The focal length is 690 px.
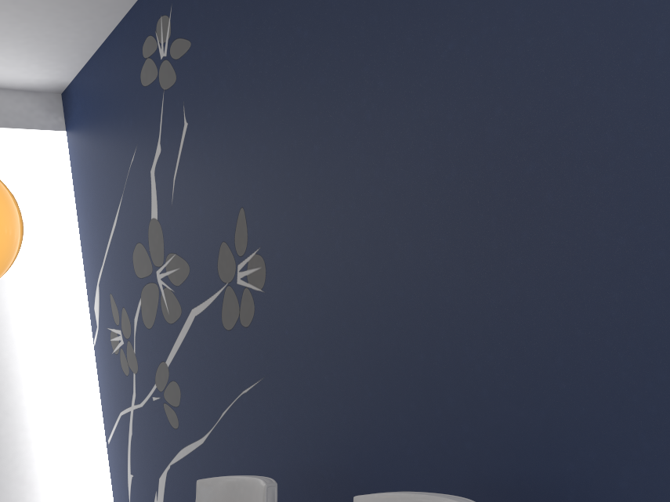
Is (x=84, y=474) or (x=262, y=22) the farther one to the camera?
(x=84, y=474)

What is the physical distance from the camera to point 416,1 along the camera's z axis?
2.44 meters

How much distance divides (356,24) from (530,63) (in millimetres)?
853

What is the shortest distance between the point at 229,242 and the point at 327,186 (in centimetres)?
86

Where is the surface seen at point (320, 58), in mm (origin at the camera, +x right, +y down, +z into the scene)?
(-61, -796, 2886)

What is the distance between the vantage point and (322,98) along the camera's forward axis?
2.89 m

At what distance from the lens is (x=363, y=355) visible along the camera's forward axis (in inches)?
109

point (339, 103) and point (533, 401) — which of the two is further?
point (339, 103)

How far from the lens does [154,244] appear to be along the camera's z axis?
4.26 meters

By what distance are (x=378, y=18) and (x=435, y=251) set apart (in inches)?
35.5

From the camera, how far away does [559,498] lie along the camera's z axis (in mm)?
2078

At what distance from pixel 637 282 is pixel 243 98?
214cm

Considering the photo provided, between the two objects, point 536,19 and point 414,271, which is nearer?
point 536,19

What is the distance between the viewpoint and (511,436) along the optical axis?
2211mm

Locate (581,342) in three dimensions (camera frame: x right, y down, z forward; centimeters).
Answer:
(71, 27, 200)

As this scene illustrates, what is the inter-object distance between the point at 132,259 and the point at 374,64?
2527 mm

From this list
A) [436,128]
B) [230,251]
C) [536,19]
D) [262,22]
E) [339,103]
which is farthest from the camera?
[230,251]

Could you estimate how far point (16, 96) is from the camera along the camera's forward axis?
5236 millimetres

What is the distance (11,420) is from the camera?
5.04m

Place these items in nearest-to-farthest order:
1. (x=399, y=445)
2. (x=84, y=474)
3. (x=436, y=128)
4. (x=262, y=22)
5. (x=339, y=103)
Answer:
(x=436, y=128)
(x=399, y=445)
(x=339, y=103)
(x=262, y=22)
(x=84, y=474)

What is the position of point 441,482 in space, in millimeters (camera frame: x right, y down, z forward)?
(381, 827, 2464)

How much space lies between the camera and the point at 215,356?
3737 millimetres

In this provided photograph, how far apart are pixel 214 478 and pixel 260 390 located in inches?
21.6
